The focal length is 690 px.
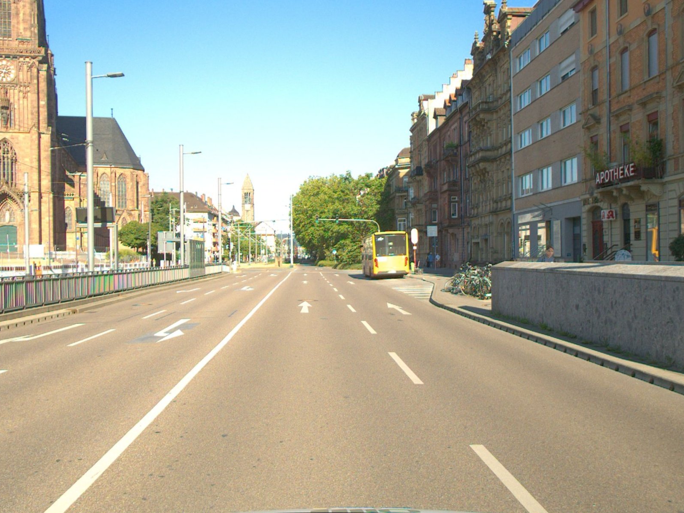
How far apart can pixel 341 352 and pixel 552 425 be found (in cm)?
548

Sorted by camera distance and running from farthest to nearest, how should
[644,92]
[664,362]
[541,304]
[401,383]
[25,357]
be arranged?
[644,92] → [541,304] → [25,357] → [664,362] → [401,383]

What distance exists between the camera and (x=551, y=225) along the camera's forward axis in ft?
150

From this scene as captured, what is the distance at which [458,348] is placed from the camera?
12.4 meters

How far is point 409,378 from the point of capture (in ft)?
30.7

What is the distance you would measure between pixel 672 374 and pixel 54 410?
7.54 m

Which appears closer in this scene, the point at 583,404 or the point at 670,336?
the point at 583,404

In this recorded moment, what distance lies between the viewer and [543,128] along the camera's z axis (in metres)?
48.0

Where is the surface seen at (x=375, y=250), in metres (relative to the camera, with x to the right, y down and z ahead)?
(2.39, -0.40, 49.06)

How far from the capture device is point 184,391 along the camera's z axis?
820cm

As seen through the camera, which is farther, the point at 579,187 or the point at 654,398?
the point at 579,187

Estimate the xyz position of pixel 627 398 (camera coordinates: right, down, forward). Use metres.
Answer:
(3.29, 1.56, 8.03)

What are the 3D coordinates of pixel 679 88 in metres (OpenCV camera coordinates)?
(14.41, -6.83, 29.67)

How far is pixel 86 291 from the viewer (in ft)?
83.2

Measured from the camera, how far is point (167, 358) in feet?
36.3

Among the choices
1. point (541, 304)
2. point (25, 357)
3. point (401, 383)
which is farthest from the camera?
point (541, 304)

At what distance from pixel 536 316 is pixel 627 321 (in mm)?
4364

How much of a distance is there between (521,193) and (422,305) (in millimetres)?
31894

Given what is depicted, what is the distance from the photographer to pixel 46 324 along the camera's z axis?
742 inches

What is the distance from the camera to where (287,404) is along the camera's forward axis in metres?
7.51

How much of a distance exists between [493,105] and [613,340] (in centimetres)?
4977

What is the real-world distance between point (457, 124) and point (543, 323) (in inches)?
2301
